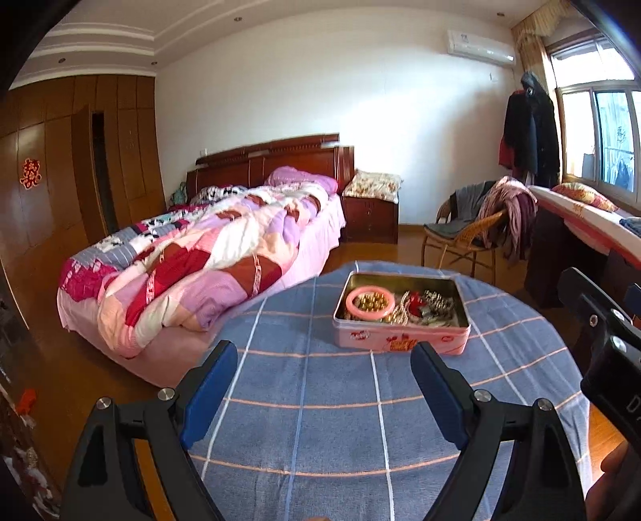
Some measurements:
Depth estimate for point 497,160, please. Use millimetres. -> 1942 mm
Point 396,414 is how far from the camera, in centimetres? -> 23.7 cm
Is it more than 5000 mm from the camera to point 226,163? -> No
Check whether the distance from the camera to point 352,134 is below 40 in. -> No
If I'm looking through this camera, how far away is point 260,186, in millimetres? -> 2400 mm
